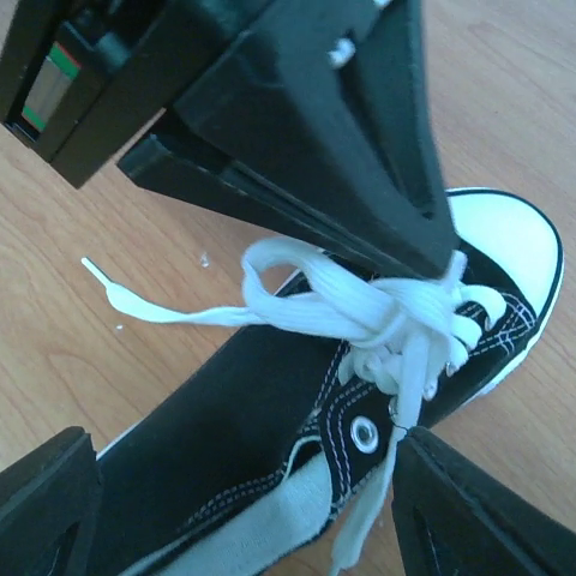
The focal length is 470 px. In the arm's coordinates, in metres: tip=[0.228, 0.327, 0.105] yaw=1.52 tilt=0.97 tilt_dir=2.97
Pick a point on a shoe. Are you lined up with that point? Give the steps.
Shoe: pixel (283, 431)
Spot straight below the gripper: (215, 486)
Offset right in the image ≈ 0.023 m
Offset up in the image ≈ 0.018 m
Image right, in the arm's axes = (cos(yaw), sin(yaw)) = (cos(1.52), sin(1.52)) = (0.051, 0.999)
Image up, in the arm's axes = (-sin(yaw), cos(yaw)) = (-0.999, 0.051)
Move = offset right × image right + offset up × image up = 0.023 × (0.051, 0.999) + 0.018 × (-0.999, 0.051) = (-0.017, 0.024) m
New position = tip + move = (0.228, 0.327) + (-0.017, 0.024) = (0.211, 0.351) m
Length of the move = √((-0.017)² + 0.024²) = 0.029 m
Lined up (within 0.02 m)? 0.029 ≥ 0.02, so no
